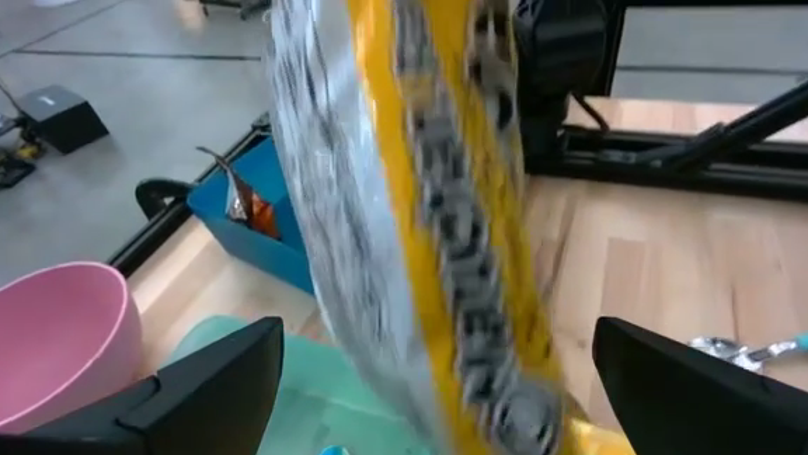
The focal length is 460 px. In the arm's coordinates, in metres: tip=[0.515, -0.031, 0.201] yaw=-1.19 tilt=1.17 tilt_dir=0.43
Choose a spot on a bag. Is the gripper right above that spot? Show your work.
Bag: pixel (424, 239)
Spot straight below the gripper: (441, 335)
Gap right in the image ≈ -0.001 m
Gap up in the image ≈ -0.017 m, ignoring height (the point only appears above the landing spot because of the viewpoint)
Image right, in the arm's axes = (cos(yaw), sin(yaw)) = (cos(-1.19), sin(-1.19)) = (0.372, -0.928)
Image up, in the arm's axes = (-sin(yaw), cos(yaw)) = (0.928, 0.372)
Move = gap right × image right + gap up × image up = -0.001 × (0.372, -0.928) + (-0.017) × (0.928, 0.372) = (-0.016, -0.005) m
Goal = tip + move = (0.515, -0.031) + (-0.016, -0.005) = (0.499, -0.036) m
Distance to move = √((-0.016)² + (-0.005)²) = 0.017 m
Lined up (within 0.02 m)? 0.017 < 0.02, so yes
